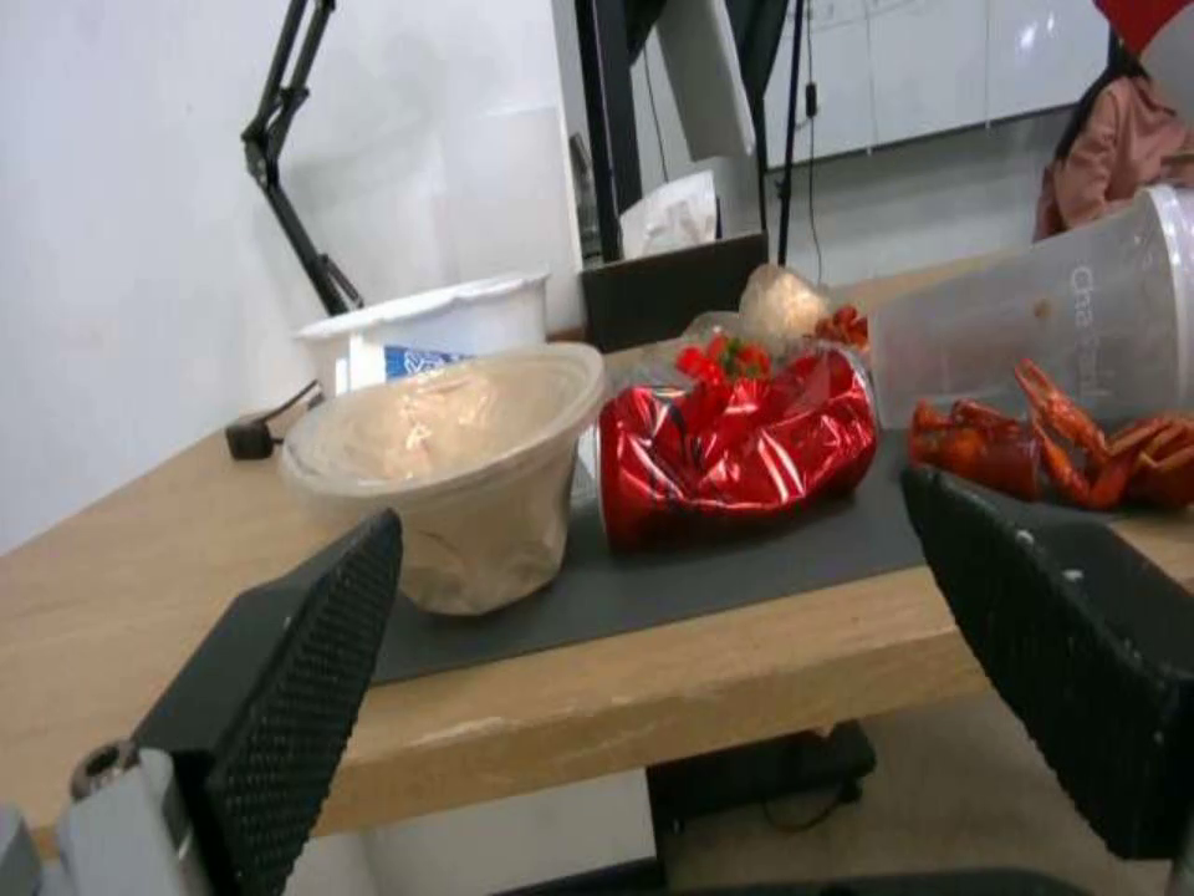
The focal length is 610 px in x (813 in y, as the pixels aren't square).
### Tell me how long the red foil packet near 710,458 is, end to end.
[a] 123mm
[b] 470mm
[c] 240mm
a

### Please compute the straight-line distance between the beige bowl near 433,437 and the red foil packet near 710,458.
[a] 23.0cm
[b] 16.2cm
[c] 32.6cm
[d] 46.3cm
b

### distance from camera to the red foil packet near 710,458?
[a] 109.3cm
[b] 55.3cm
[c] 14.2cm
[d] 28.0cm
d

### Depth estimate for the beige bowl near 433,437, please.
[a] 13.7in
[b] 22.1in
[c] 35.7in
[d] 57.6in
a

